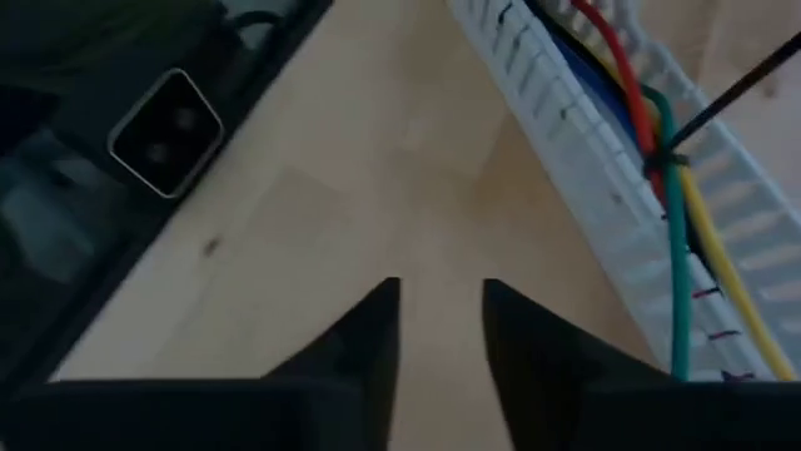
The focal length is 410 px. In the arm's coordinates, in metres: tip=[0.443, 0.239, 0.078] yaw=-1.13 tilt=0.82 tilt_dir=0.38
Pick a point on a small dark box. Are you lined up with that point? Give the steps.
Small dark box: at (164, 132)
Spot straight below the gripper: (417, 342)
Error right in the image ~ -0.104 m
Error up in the image ~ 0.071 m
Image right, in the arm's axes = (cos(yaw), sin(yaw)) = (cos(-1.13), sin(-1.13)) = (0.427, -0.904)
Image up, in the arm's axes = (-sin(yaw), cos(yaw)) = (0.904, 0.427)
Move = error right * image right + error up * image up = -0.104 * (0.427, -0.904) + 0.071 * (0.904, 0.427) = (0.020, 0.124) m
Target = tip + move = (0.443, 0.239) + (0.020, 0.124) = (0.463, 0.363) m
Length of the move = sqrt(0.020**2 + 0.124**2) = 0.126 m
Lined up (within 0.02 m)? 0.126 >= 0.02, so no
